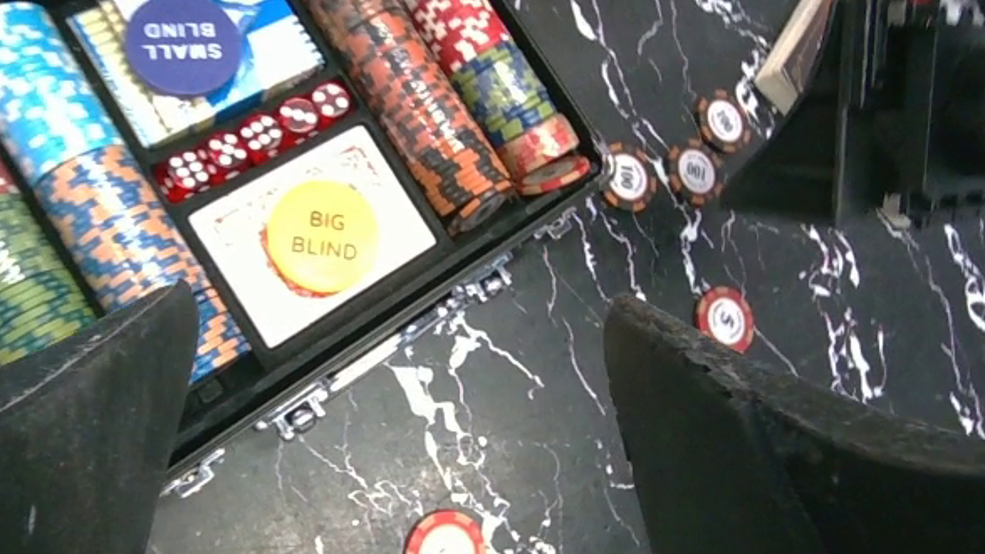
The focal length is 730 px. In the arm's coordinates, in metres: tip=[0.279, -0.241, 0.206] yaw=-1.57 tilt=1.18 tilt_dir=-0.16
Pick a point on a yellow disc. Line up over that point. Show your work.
Yellow disc: pixel (323, 232)
Where the gripper would land: (259, 365)
Offset right in the image: about 0.023 m
Offset up in the image: about 0.055 m
Image right, in the arm's axes = (cos(yaw), sin(yaw)) = (cos(-1.57), sin(-1.57)) = (0.001, -1.000)
Image up, in the arm's axes = (-sin(yaw), cos(yaw)) = (1.000, 0.001)
Move = offset right * image right + offset up * image up = 0.023 * (0.001, -1.000) + 0.055 * (1.000, 0.001) = (0.055, -0.023) m
New position = tip + move = (0.279, -0.241) + (0.055, -0.023) = (0.334, -0.264) m
Length of the move = sqrt(0.055^2 + (-0.023)^2) = 0.060 m
Lined up before the move (within 0.02 m)? 0.060 >= 0.02, so no
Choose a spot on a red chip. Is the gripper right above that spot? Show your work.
Red chip: pixel (724, 311)
Where the gripper would land: (259, 365)
Offset right in the image: about 0.268 m
Offset up in the image: about 0.039 m
Image right, in the arm's axes = (cos(yaw), sin(yaw)) = (cos(-1.57), sin(-1.57)) = (0.001, -1.000)
Image up, in the arm's axes = (-sin(yaw), cos(yaw)) = (1.000, 0.001)
Move = offset right * image right + offset up * image up = 0.268 * (0.001, -1.000) + 0.039 * (1.000, 0.001) = (0.039, -0.268) m
New position = tip + move = (0.279, -0.241) + (0.039, -0.268) = (0.318, -0.509) m
Length of the move = sqrt(0.039^2 + (-0.268)^2) = 0.271 m
Lined up (within 0.02 m)? 0.271 >= 0.02, so no
